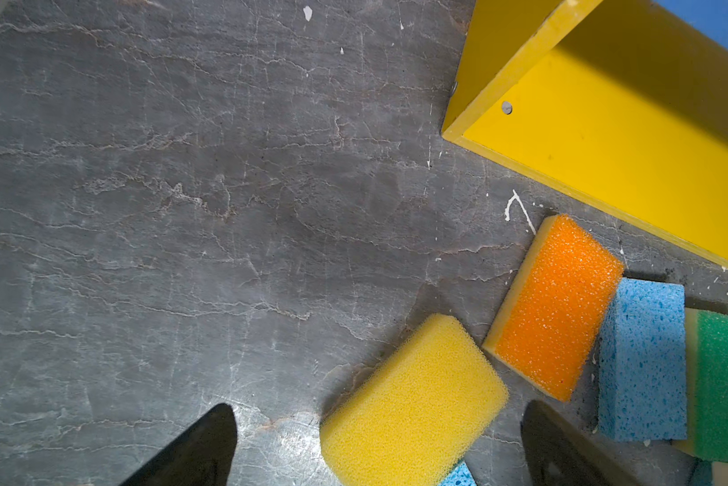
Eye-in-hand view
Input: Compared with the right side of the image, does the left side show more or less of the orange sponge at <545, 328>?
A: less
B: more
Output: A
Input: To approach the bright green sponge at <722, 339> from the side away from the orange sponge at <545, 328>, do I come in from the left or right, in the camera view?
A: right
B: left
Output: A
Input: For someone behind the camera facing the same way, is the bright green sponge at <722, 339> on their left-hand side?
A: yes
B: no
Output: B
